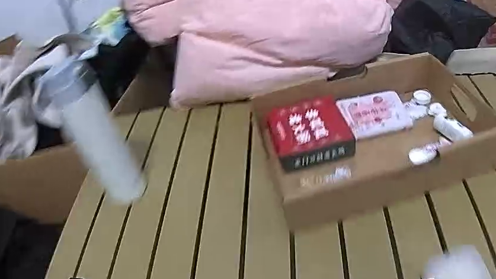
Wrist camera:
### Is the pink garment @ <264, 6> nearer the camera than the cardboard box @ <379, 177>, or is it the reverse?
the cardboard box

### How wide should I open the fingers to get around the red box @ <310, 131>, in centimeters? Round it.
11 centimetres

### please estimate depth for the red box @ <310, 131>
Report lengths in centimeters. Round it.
49 centimetres

